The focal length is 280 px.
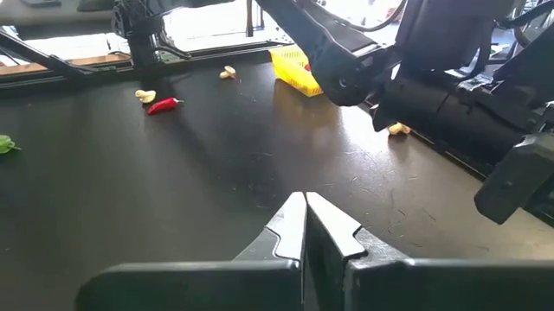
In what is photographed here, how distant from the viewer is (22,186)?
1.152 ft

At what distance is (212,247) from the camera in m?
0.293

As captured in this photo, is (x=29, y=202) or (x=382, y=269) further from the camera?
(x=29, y=202)

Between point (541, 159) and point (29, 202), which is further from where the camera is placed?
point (29, 202)

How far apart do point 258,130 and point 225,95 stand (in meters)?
0.144

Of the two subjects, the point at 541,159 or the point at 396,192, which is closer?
the point at 541,159

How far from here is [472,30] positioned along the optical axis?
20.7 cm

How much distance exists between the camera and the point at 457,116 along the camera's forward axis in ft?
0.746

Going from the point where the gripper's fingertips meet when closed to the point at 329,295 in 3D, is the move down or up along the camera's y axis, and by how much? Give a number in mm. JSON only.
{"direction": "down", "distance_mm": 18}

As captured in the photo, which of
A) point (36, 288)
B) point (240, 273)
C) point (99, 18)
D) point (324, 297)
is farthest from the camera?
point (99, 18)

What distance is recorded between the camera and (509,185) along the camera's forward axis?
164 millimetres

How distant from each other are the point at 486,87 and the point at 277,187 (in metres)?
0.241

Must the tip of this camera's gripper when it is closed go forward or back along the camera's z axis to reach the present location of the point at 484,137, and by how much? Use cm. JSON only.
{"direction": "forward", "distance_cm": 10.9}

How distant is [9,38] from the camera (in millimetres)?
479

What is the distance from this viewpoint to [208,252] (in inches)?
11.35

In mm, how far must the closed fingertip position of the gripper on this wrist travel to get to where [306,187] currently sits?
259

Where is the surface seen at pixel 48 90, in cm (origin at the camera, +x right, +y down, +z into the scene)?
(-46.2, -12.9, 54.7)

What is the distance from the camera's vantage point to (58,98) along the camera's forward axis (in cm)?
53.4

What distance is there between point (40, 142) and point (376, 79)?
1.592ft

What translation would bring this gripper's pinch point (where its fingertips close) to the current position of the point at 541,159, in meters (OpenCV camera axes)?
(0.131, -0.016, 0.042)

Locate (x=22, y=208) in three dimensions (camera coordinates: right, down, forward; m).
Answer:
(-0.303, 0.062, 0.323)

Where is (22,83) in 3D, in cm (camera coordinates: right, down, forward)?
(-50.0, -13.9, 53.4)

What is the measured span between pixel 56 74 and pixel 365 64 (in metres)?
0.614

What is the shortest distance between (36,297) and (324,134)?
39.5cm

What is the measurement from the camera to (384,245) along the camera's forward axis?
6.5 centimetres

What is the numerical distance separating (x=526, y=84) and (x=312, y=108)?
1.158 ft

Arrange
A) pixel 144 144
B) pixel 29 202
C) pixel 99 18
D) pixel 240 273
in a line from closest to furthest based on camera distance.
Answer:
pixel 240 273 → pixel 29 202 → pixel 144 144 → pixel 99 18
